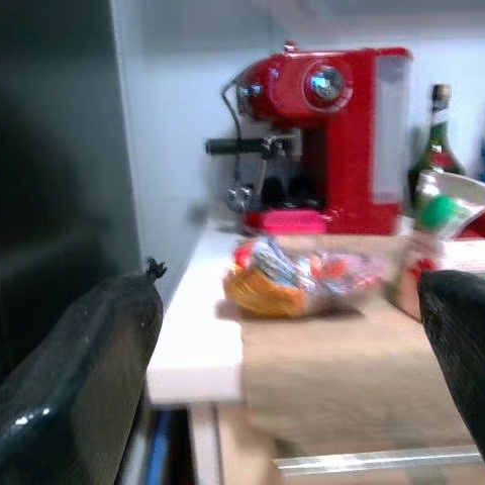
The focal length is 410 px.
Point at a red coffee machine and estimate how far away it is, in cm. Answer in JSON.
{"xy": [330, 106], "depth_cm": 59.1}
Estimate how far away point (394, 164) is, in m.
0.619
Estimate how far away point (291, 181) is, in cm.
76.1
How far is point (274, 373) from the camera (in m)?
0.292
